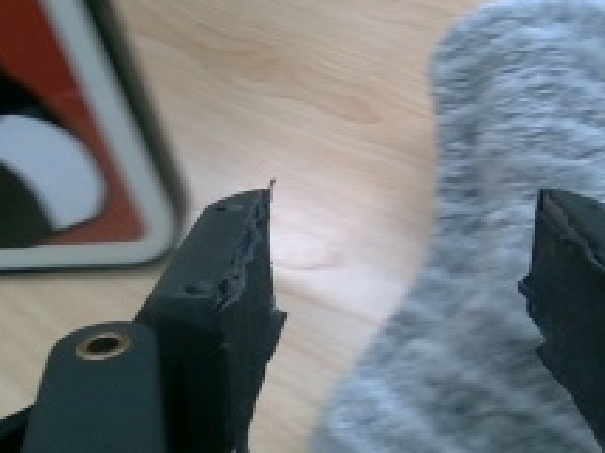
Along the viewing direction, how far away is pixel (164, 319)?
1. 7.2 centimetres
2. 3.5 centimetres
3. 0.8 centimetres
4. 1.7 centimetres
1
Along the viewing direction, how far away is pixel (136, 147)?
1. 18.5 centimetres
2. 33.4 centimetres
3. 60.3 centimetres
1
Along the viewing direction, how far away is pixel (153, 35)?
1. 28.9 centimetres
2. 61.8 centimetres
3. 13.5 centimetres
1
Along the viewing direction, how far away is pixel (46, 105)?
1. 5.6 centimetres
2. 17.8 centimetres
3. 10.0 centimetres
2
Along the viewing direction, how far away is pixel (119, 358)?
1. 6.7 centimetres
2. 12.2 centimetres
1
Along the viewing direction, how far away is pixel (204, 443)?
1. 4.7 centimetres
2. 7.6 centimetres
2
